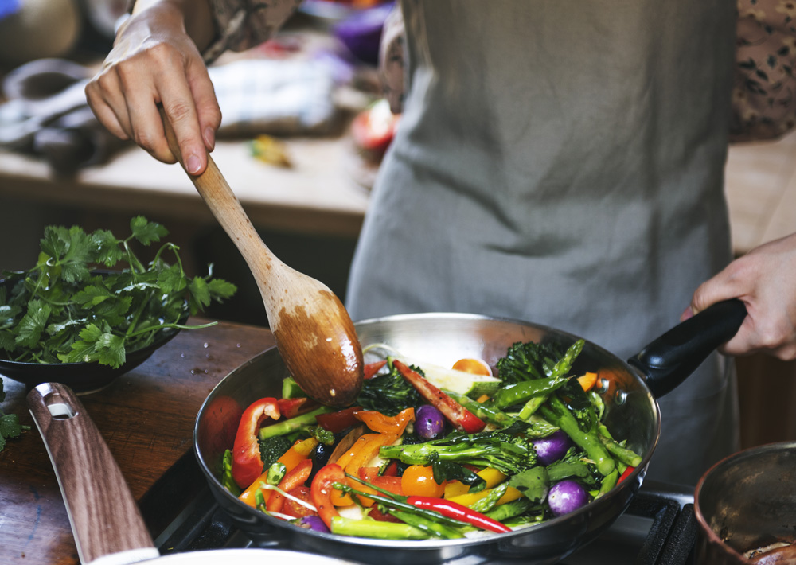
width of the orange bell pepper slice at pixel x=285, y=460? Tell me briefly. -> It measures about 0.4 inches.
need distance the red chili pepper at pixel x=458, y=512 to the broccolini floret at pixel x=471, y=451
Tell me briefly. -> It's about 1.9 inches.
